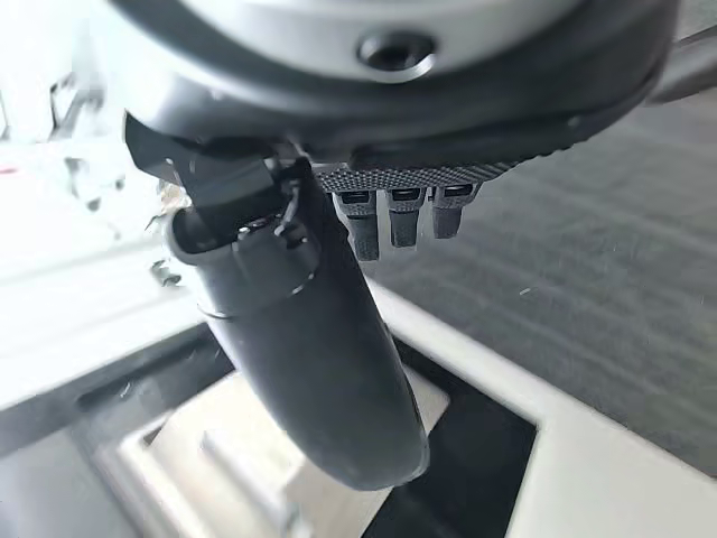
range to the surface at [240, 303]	5.9 cm
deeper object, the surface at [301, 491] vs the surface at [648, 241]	the surface at [648, 241]
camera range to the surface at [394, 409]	7.3 cm
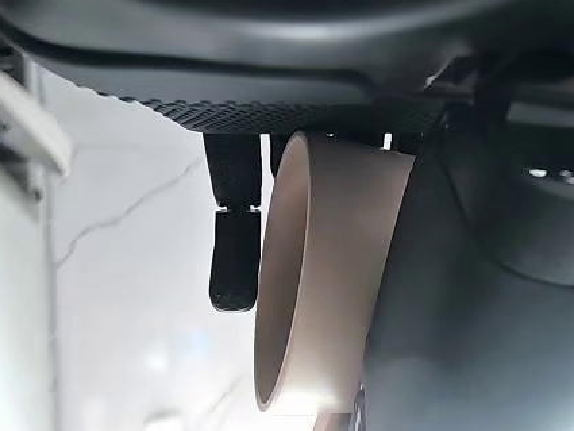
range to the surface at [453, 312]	5.8 cm
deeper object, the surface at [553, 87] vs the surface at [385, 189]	the surface at [385, 189]
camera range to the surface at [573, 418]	5.8 cm
